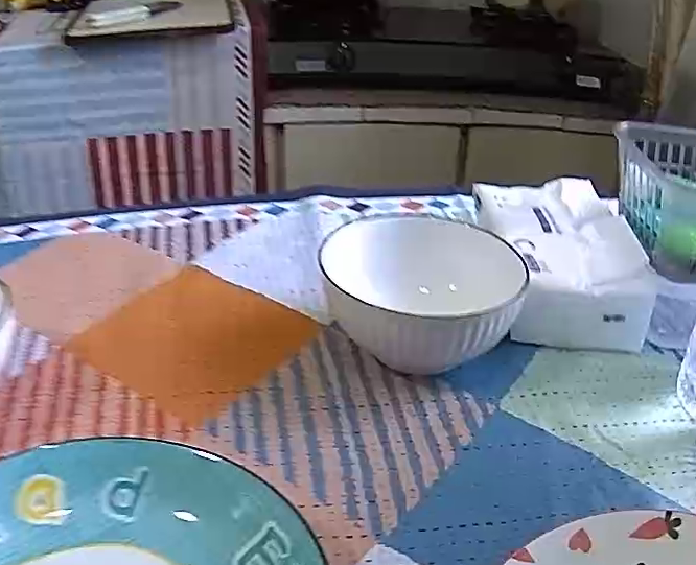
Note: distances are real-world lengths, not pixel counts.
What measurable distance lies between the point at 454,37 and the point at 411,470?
1.191 m

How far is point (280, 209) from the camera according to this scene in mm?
632

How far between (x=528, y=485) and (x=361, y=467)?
8.6 centimetres

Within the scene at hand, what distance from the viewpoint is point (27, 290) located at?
0.521 meters

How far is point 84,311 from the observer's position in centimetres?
49.8

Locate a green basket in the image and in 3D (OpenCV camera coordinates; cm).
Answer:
[676, 194], at (19.5, -5.8, 43.4)

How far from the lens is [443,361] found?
425 mm

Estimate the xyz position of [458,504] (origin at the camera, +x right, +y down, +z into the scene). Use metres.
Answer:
(0.055, 0.104, 0.363)

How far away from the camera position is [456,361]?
16.85 inches

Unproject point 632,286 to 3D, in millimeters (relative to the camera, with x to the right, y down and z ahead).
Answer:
(176, -4, 461)

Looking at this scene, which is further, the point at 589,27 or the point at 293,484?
the point at 589,27

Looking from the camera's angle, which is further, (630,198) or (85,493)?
(630,198)

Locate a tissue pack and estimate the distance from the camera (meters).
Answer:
(572, 267), 0.472 meters

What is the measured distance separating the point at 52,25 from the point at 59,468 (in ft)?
3.870

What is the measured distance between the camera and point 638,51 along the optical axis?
1440 millimetres

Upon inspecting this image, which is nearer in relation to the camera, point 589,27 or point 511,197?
point 511,197

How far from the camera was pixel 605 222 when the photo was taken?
0.498 m

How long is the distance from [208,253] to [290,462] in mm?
227

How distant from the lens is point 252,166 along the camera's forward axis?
135.4cm
